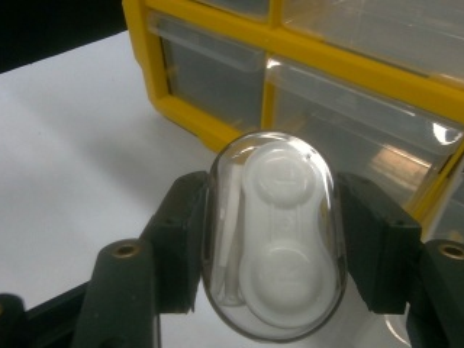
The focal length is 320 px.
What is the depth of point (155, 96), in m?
0.302
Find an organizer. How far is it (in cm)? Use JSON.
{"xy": [383, 141], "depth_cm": 18.8}
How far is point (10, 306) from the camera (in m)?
0.055
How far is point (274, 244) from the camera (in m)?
0.077
